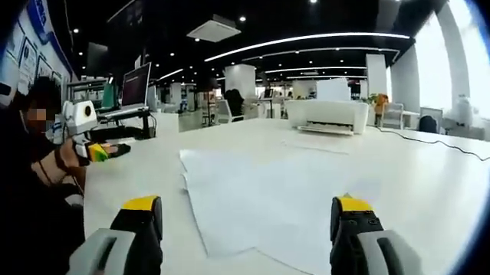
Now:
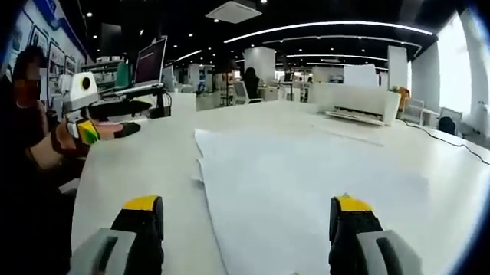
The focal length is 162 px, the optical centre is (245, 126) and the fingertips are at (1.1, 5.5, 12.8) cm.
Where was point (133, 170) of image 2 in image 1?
[129, 184]
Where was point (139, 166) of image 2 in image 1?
[133, 181]
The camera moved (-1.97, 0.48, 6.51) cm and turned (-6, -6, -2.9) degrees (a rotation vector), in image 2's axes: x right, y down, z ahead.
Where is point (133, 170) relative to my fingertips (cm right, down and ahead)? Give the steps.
In image 1: (129, 184)
Lens distortion: too large to triangulate
Estimated depth ≈ 21.7 cm
Right of the camera ≈ -18.9 cm
Down from the camera ≈ 7.5 cm
Offset = (right, down, depth) - fingertips = (-18.9, 7.5, 21.7) - (1.1, 5.5, 12.8) = (-20.0, 2.0, 8.9) cm
Between the fingers? no
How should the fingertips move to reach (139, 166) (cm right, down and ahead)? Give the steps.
In image 1: (133, 181)
Lens distortion: too large to triangulate
Estimated depth ≈ 23.2 cm
Right of the camera ≈ -18.7 cm
Down from the camera ≈ 7.1 cm
Offset = (right, down, depth) - fingertips = (-18.7, 7.1, 23.2) - (1.1, 5.5, 12.8) = (-19.8, 1.6, 10.4) cm
Between the fingers? no
